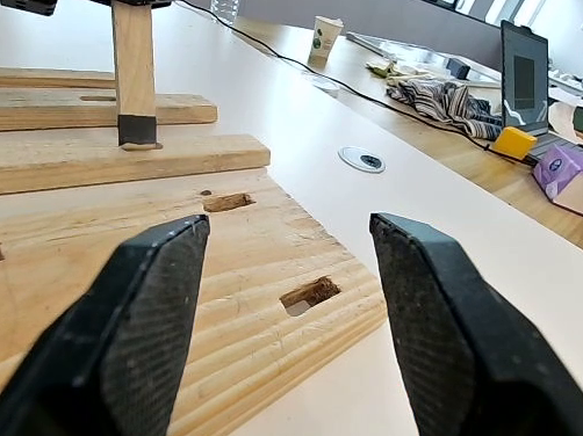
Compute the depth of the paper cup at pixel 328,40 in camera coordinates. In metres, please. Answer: Somewhere near 0.916 metres.
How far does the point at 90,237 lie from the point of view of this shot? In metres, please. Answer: I'd estimate 0.186 metres.
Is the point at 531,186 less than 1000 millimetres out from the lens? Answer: Yep
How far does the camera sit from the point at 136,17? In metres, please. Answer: About 0.249 metres from the camera.
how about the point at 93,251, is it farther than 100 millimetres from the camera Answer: Yep
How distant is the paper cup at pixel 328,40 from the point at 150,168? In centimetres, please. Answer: I'd say 79.2 centimetres.
